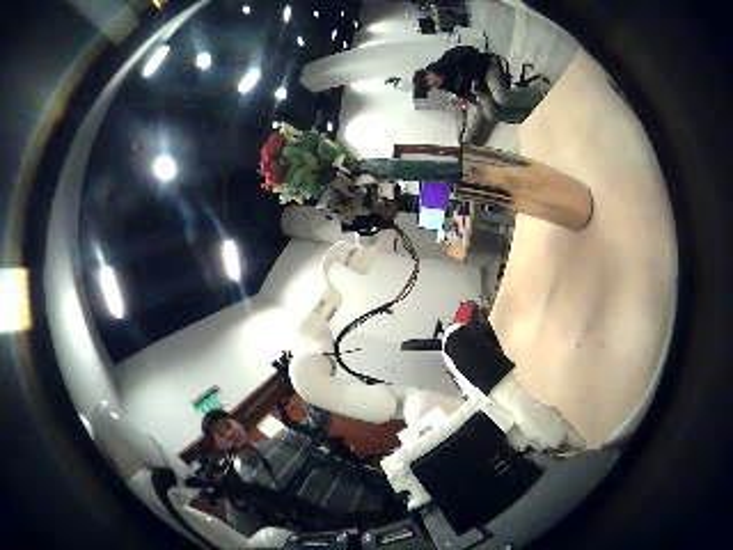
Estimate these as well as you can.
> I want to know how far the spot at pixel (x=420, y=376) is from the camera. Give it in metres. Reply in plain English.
Estimated at 1.86 meters.
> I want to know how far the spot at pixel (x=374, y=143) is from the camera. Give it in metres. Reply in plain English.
Estimated at 3.75 meters.
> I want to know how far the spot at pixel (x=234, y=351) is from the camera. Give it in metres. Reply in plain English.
Estimated at 2.00 meters.
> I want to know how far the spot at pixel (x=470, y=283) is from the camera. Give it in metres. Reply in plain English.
Estimated at 2.53 meters.
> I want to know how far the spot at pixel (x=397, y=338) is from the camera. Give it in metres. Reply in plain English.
Estimated at 2.33 meters.
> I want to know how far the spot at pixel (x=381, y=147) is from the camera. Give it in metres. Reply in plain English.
Estimated at 3.74 meters.
